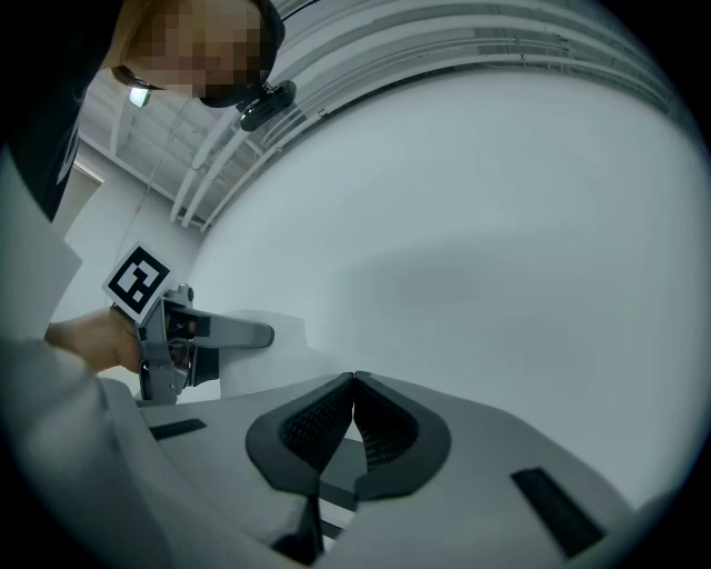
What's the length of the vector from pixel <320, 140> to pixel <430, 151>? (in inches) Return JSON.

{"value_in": 26.0}

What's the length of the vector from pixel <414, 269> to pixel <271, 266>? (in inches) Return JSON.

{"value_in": 14.9}

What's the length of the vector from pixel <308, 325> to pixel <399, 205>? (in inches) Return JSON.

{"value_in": 11.2}

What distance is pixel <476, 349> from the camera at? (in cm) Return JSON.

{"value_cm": 16.6}

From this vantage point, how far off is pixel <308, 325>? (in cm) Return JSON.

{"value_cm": 29.8}

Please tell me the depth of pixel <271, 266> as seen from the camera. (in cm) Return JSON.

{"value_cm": 43.6}

